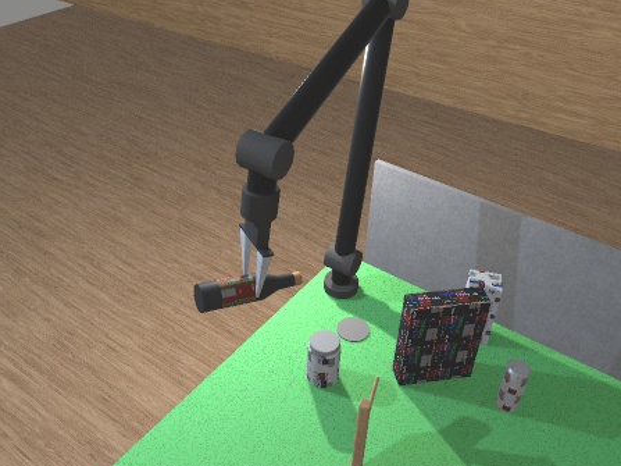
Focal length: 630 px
- Estimate the extra distance from the camera to the coaster seen at (353, 328) compared with the box seen at (439, 334). (Unit: feet)
- around 0.8 feet
- The spot at pixel (328, 384) and the bottle seen at (239, 290): which one is nearer to the camera?
- the bottle seen at (239, 290)
- Estimate the real-world distance between the coaster seen at (353, 328) and the spot at pixel (328, 384). (Unit: feet)
- around 0.7 feet
